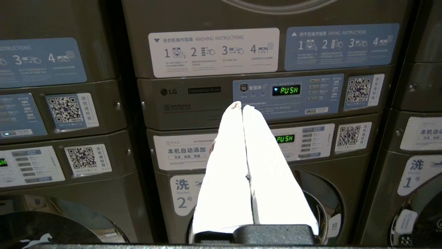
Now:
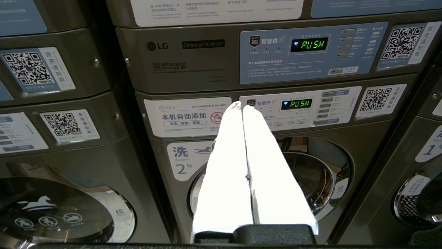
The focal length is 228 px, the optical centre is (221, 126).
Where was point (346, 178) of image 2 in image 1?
[339, 214]
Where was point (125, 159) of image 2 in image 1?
[130, 194]
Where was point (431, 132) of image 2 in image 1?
[403, 165]
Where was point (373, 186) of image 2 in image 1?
[367, 224]
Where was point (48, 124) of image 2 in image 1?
[69, 157]
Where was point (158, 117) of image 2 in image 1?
[164, 151]
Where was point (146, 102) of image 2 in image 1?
[156, 138]
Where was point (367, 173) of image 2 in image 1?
[359, 210]
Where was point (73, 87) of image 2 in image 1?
[97, 124]
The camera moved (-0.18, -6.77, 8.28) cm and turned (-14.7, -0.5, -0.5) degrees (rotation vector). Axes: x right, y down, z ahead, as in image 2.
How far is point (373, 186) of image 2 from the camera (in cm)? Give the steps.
In image 1: (367, 224)
Lens distortion: small
With the camera's turn undone = (367, 224) rotated by (14.7, 0.5, 0.5) degrees = (359, 162)
Shift in y = 162 - 186 = -24 px
Pixels from centre = 162 - 126 = 36 px
Depth = (focal length × move down - pixels from centre × move ahead) / shift = (228 × (-6.77) - 36 × 8.28) / (-24) = (-1543.56 - 298.08) / (-24) = -1841.64 / (-24) = 76.7 cm
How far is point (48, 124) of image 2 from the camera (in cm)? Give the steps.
In image 1: (69, 157)
Lens distortion: small
With the camera's turn undone = (69, 157) rotated by (14.7, 0.5, 0.5) degrees = (72, 97)
Shift in y = 97 - 124 = -27 px
Pixels from centre = 97 - 126 = -29 px
Depth = (focal length × move down - pixels from centre × move ahead) / shift = (228 × (-6.77) - (-29) × 8.28) / (-27) = (-1543.56 - (-240.12)) / (-27) = -1303.44 / (-27) = 48.3 cm
